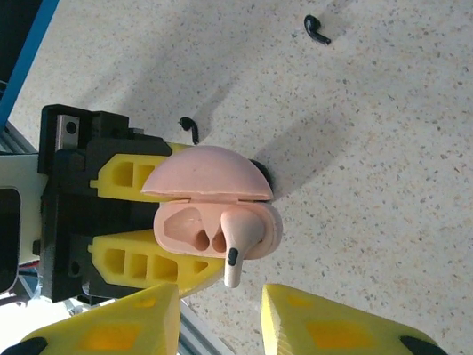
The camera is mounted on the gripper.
In the photo, does the tiny black earbud @ (313, 24) appear to the left of the hand? (Y/N)
Answer: N.
How far in front of the tool tip does the tiny black earbud @ (313, 24) sit along the approach axis, ignoring sideways offset?
Answer: 0.268m.
How much reach is still needed along the approach axis to get level with the pale pinkish-white earbud @ (242, 225)?
Answer: 0.030m.
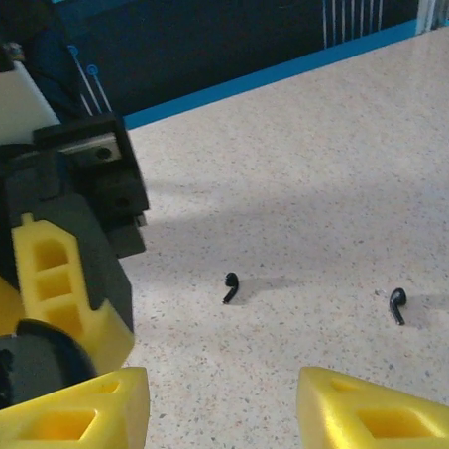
In the photo, does the tiny black earbud @ (231, 278) appear to the left of the hand? (Y/N)
Answer: N.
How far in front of the tool tip does the tiny black earbud @ (231, 278) sit along the approach axis, ignoring sideways offset?
Answer: 0.266m.
